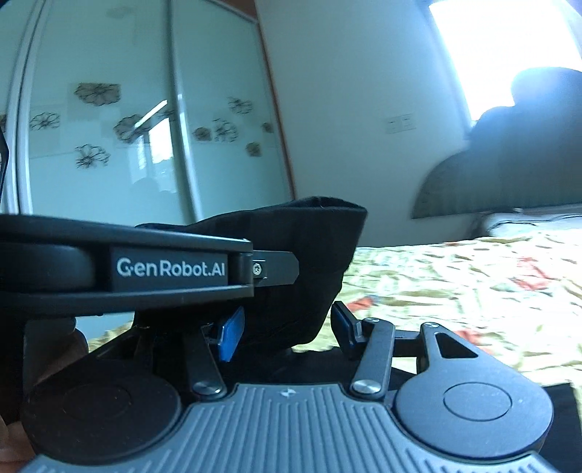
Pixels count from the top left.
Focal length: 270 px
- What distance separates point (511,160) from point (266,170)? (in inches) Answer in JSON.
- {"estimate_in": 55.2}
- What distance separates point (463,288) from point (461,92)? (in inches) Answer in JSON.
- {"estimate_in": 49.6}
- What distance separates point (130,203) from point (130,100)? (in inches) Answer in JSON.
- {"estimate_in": 17.7}
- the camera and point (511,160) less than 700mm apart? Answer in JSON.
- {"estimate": false}
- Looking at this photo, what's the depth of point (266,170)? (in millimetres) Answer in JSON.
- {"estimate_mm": 1613}
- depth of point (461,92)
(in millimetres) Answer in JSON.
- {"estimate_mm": 1063}
